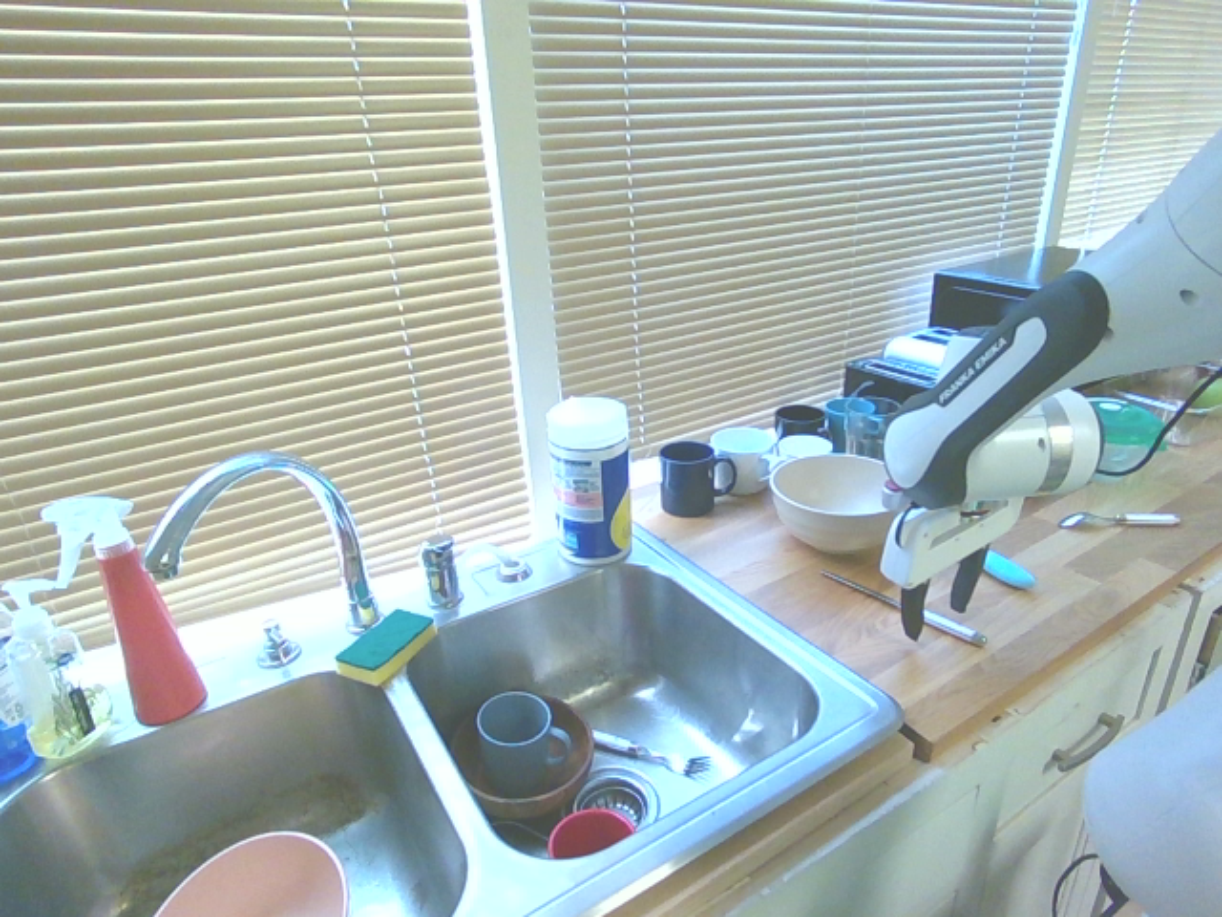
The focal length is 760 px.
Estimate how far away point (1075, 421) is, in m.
0.629
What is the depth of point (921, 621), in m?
0.827
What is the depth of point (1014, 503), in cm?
83.4
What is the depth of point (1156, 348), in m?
0.472
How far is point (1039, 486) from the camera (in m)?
0.640
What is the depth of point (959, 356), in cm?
70.7
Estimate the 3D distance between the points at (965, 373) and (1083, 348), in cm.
9.7
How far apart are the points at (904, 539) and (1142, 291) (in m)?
0.346
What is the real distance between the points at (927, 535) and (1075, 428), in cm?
17.6
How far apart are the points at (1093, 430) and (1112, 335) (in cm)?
18.1
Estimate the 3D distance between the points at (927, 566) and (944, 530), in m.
0.041
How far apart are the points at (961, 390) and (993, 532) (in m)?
0.321
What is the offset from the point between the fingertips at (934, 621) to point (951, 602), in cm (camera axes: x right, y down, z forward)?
3.0, -1.8, 2.2
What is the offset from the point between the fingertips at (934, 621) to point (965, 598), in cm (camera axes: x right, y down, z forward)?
3.7, -2.6, 0.5
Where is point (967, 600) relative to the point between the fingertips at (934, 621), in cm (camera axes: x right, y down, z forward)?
3.9, -2.4, 0.3
